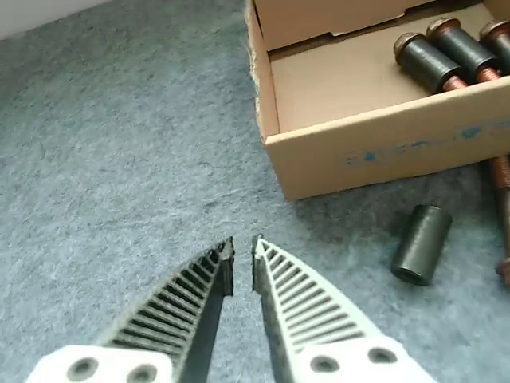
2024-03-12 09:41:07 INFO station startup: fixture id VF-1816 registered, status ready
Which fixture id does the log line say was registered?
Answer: The registered fixture id is VF-1816.
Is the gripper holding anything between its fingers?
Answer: No, the gripper is empty.
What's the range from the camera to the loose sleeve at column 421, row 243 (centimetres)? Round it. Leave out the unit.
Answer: 16
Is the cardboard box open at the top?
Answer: Yes, it is open.
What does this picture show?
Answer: A two-fingered gripper with ribbed fingers points at a grey-blue surface, near an open cardboard box holding dark cylinders on copper-coloured bolts, with a dark cylinder and a reddish rod lying outside it.
